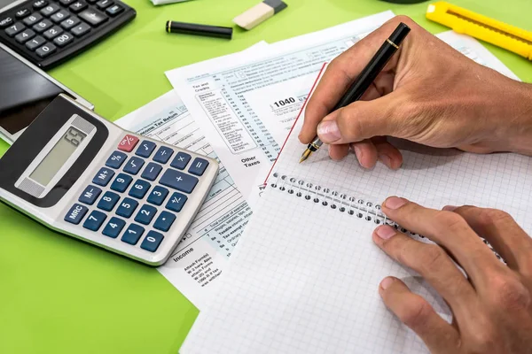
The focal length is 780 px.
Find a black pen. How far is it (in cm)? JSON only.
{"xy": [365, 79], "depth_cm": 51.5}
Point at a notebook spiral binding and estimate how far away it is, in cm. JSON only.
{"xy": [342, 202], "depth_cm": 51.2}
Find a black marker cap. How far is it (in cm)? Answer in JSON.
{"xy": [199, 29], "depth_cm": 62.0}
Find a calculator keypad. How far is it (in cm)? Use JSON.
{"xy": [139, 193], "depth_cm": 50.1}
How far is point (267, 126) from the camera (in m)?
0.566
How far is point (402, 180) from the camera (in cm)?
52.4
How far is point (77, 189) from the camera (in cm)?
50.1
